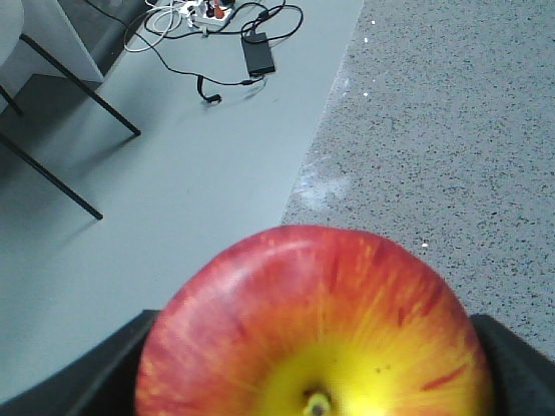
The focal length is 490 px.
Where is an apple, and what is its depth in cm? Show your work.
Pixel: (317, 356)
Endpoints: (142, 353), (483, 353)
Apparent size = 483 - 142 = 341 px
Real size ≈ 6.5 cm
Distance from the camera = focal length * real size / apparent size = 490 * 6.5 / 341 = 9.3 cm
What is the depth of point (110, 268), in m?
1.46
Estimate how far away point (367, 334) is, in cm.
9.1
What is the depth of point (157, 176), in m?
1.63
